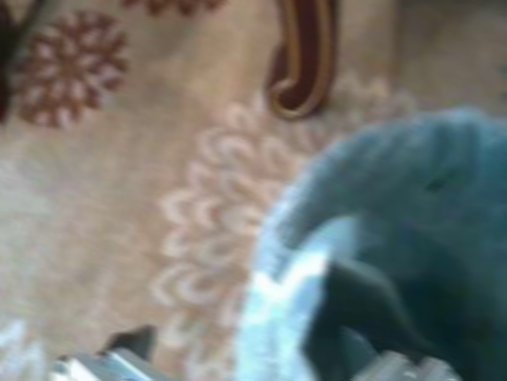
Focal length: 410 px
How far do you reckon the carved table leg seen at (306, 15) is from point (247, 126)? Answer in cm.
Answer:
17.0
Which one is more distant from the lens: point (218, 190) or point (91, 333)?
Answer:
point (218, 190)
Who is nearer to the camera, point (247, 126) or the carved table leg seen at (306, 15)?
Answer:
carved table leg seen at (306, 15)
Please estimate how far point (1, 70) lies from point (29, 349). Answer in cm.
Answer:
37.4
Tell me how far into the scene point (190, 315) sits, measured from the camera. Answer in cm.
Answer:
49.6
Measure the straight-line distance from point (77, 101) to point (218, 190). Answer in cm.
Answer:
29.2
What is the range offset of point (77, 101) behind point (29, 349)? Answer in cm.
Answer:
17.6
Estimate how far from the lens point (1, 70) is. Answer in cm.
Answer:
65.5
